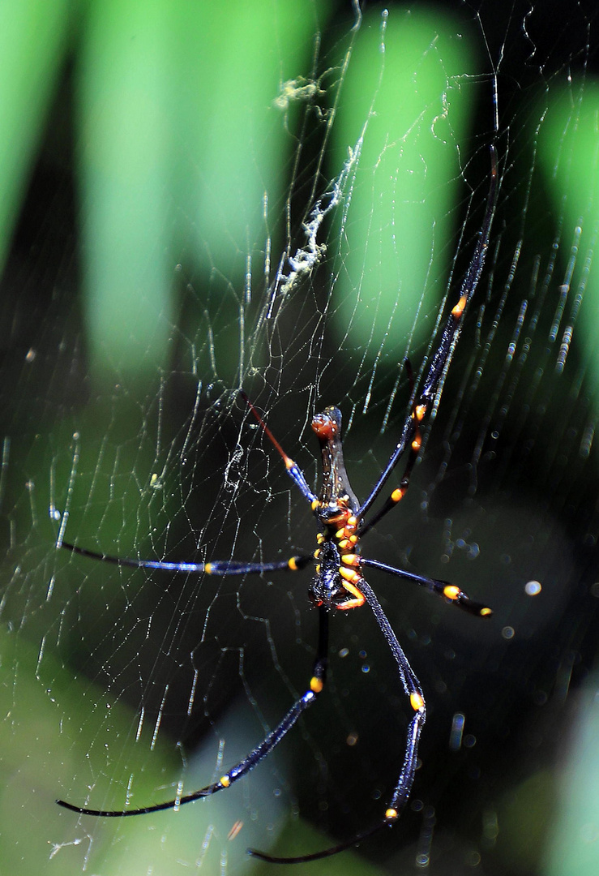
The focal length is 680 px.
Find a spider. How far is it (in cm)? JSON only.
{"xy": [340, 567], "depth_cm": 11.9}
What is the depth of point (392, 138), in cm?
10.3
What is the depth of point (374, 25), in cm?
10.1
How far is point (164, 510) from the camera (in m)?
0.11
